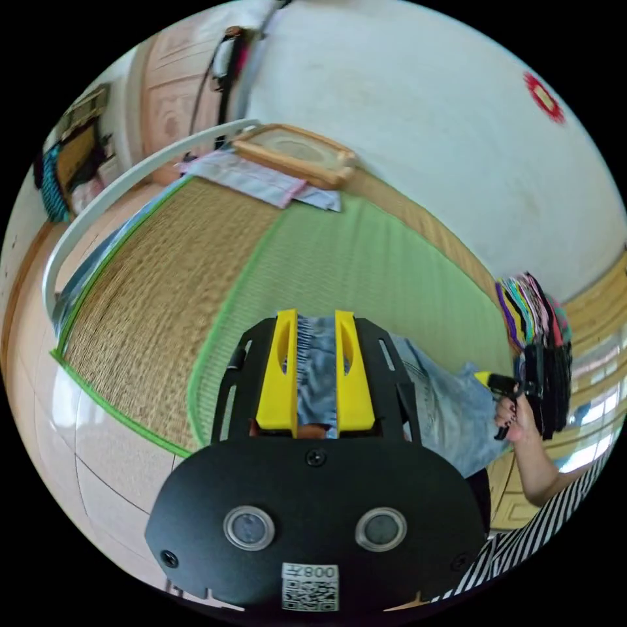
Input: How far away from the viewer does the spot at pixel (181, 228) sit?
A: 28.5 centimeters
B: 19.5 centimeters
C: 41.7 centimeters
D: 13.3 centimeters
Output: A
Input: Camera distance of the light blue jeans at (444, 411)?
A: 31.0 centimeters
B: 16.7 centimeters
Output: A
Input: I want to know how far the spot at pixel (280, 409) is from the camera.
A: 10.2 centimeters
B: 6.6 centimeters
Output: B
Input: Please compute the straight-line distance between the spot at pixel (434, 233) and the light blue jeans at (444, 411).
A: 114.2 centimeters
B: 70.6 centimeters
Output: B
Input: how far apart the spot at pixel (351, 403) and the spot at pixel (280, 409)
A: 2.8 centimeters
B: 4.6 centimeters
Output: A
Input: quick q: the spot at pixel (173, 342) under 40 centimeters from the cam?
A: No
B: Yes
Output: B
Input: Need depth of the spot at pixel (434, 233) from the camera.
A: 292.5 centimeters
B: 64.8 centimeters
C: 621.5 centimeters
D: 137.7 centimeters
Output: B
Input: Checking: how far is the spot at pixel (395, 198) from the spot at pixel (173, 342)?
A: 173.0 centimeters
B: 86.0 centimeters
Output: B
